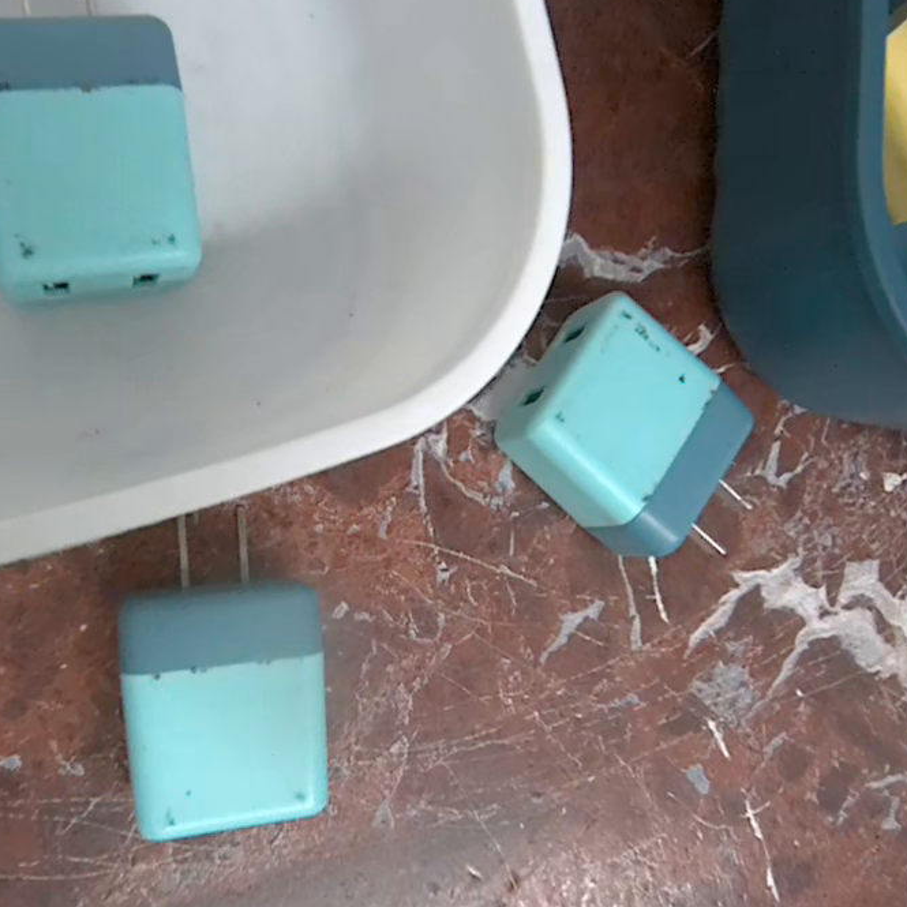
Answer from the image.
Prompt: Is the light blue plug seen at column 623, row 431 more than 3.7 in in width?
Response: No.

